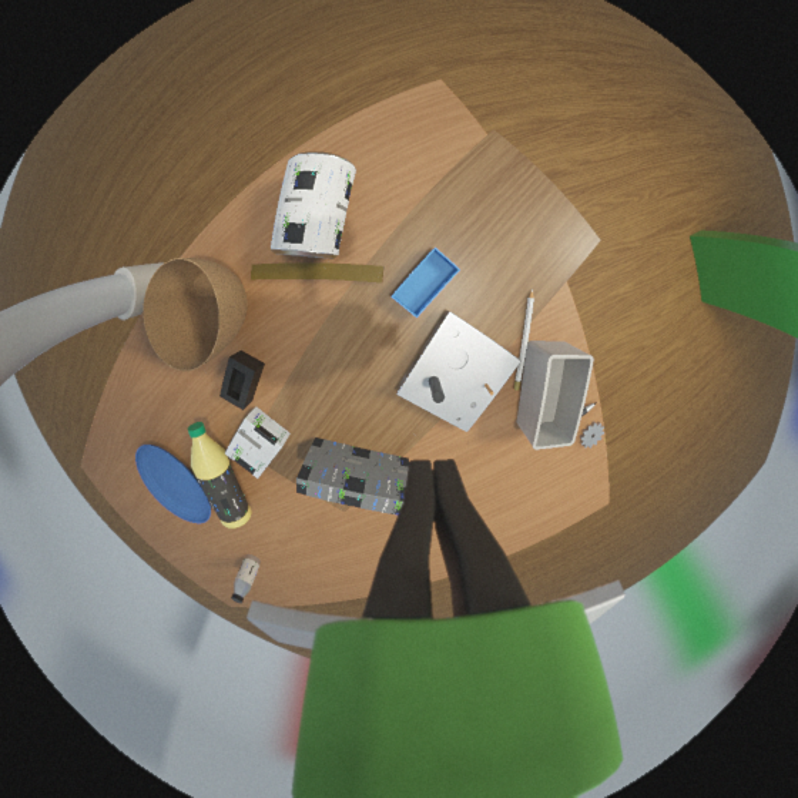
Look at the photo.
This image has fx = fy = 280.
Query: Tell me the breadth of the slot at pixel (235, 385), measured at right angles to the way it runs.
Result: 21 millimetres
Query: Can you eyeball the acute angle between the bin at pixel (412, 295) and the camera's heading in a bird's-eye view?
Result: 39 deg
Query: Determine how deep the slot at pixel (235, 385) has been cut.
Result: 16 millimetres
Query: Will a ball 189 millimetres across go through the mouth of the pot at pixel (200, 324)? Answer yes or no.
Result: No
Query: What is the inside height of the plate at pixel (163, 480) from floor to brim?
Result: 17 millimetres
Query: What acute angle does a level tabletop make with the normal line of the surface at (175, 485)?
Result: 90 deg
